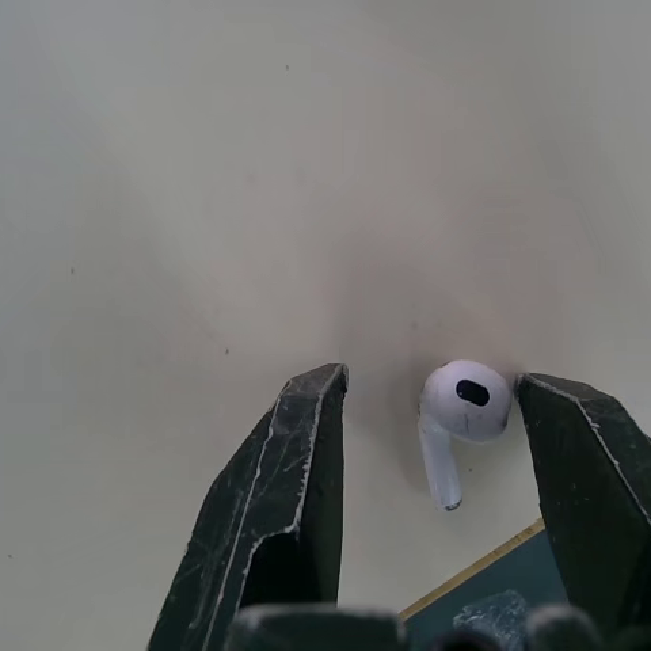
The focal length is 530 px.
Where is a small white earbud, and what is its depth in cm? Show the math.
Position in the image: (464, 402)
Endpoints: (426, 470), (488, 366)
Size in pixels = sqrt((488 - 426)^2 + (470 - 366)^2) = 121 px
True size ≈ 2.3 cm
Depth = focal length * true size / size in pixels = 530 * 2.3 / 121 = 10.1 cm
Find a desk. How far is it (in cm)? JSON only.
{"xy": [168, 204], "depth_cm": 10.3}
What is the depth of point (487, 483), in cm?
10.4
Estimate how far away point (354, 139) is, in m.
0.100
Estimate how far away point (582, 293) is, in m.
0.106
